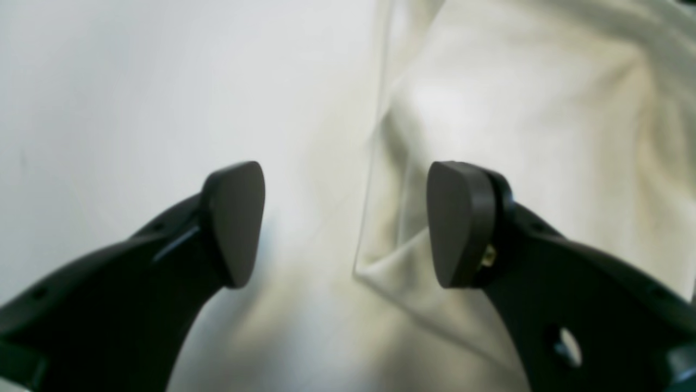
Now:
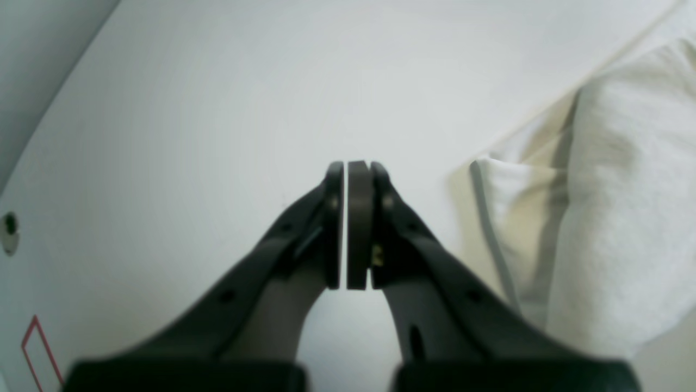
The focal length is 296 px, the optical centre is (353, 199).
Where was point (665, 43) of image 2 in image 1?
out of view
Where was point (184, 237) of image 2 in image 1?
out of view
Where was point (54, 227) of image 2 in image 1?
out of view
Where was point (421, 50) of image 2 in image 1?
out of view
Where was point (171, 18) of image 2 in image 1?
out of view
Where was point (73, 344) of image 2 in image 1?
out of view
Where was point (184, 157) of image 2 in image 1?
out of view
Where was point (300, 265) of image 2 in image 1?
on the gripper
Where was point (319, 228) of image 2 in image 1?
on the gripper
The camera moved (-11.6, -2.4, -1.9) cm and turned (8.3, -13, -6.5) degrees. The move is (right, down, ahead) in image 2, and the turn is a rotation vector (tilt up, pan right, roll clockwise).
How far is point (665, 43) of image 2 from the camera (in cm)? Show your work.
Same point in image 1: out of view, so can't triangulate
Depth by eye ≈ 18.1 cm
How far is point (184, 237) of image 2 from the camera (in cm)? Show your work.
Same point in image 1: out of view, so can't triangulate
Depth by eye ≈ 31.9 cm
